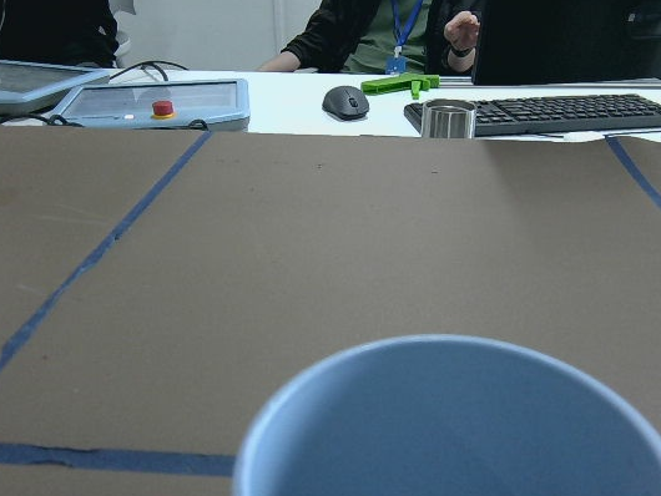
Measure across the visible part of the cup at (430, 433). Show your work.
Actual size ≈ 8.9 cm
Endpoints: (247, 433), (657, 433)
Size in pixels = 657 - 247 = 410 px
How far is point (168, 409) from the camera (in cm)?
25.7
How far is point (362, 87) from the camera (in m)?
1.091
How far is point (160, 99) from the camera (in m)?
0.948
